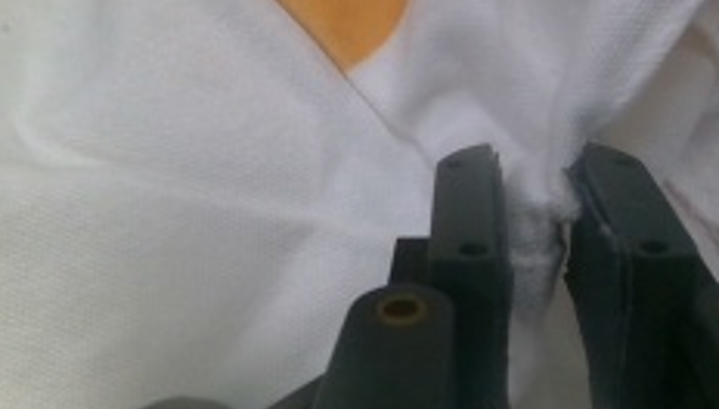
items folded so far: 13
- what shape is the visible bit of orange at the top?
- it narrows down to a point, kind of like a rough triangle with a curved side.
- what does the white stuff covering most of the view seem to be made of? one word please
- fabric
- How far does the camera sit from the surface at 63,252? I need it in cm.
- 10.8 centimeters
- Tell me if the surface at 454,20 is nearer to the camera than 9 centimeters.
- No
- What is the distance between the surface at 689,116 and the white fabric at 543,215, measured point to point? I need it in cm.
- 3.5 centimeters
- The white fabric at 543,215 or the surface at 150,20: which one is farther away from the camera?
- The surface at 150,20
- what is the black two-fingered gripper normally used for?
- it's used for grabbing and holding things.
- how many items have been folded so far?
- 13 items have been folded so far.
